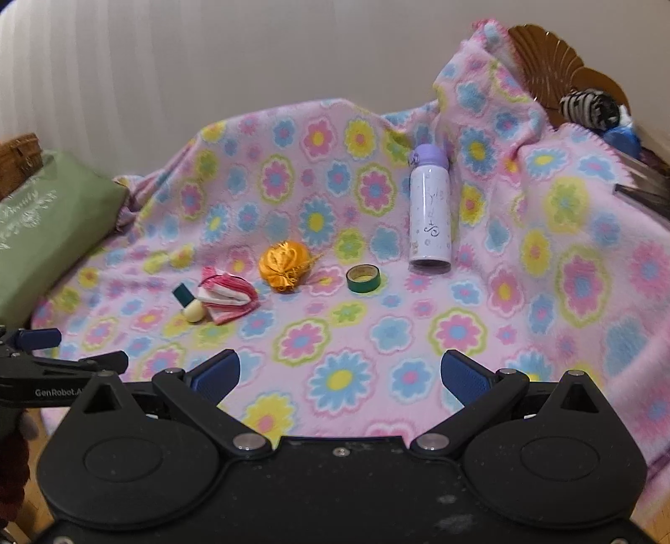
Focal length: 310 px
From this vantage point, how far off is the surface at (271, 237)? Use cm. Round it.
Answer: 51 cm.
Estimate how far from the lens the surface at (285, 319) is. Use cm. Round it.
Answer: 40 cm.
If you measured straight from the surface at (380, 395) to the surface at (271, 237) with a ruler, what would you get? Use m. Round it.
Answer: 0.33 m.
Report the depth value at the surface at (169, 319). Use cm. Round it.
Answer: 42 cm.
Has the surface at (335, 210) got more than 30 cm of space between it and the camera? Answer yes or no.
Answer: Yes.
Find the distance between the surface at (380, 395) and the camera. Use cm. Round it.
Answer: 28 cm.
